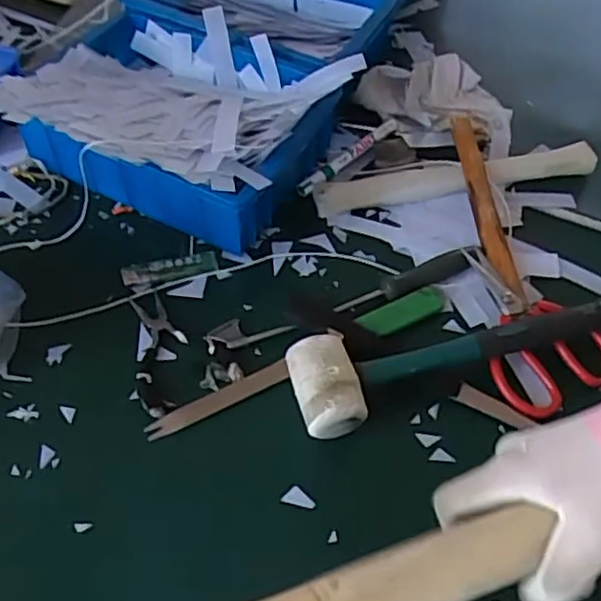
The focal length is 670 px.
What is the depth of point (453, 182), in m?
0.685
